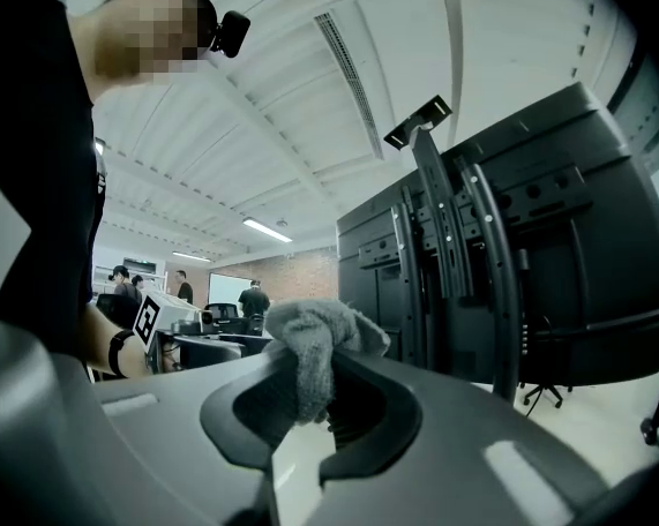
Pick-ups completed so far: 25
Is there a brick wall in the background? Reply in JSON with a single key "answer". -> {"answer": "yes"}
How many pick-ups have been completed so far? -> So far, 25 pick-ups have been completed.
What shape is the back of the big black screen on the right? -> It is roughly rectangular, though the wide lens makes it look slanted.
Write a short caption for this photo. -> Wrist camera view of a busy office
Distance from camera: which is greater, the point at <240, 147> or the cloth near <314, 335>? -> point at <240, 147>
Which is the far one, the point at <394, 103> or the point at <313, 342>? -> point at <394, 103>
